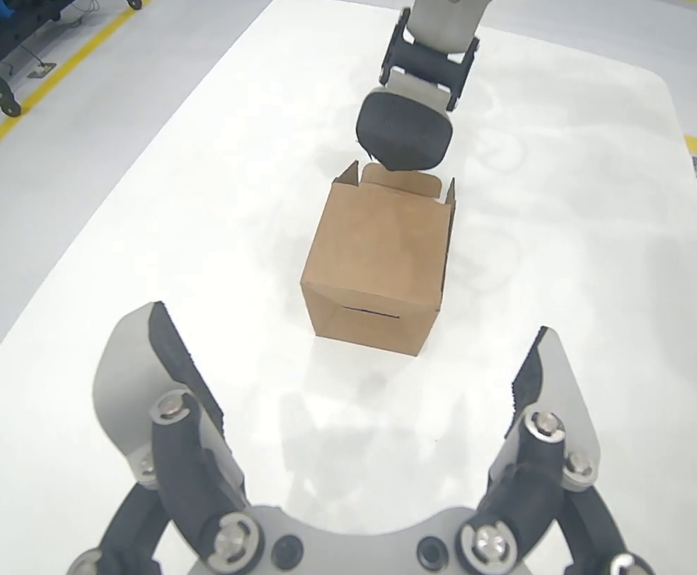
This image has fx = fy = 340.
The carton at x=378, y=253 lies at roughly 0.2 m from the camera.
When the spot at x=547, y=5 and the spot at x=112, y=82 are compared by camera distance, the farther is the spot at x=547, y=5.
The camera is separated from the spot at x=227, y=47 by 1.7 m.
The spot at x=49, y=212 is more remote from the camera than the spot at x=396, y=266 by 1.0 m.
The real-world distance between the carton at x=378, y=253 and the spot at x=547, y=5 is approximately 2.5 m.
